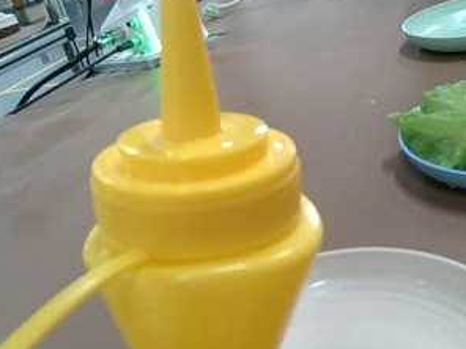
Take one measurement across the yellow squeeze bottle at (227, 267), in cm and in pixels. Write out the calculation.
True size ≈ 4.0 cm
Endpoints: (110, 311), (321, 233)
Apparent size = √((321 − 110)² + (311 − 233)²) = 225 px
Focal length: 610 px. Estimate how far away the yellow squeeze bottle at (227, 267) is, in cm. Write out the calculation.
Distance = focal length × true size ÷ apparent size = 610 × 4.0 ÷ 225 = 10.8 cm
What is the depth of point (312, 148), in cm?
60.0
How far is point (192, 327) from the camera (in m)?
0.105
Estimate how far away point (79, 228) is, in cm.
56.4
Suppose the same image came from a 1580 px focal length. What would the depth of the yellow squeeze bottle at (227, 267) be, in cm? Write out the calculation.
Distance = focal length × true size ÷ apparent size = 1580 × 4.0 ÷ 225 = 28.1 cm
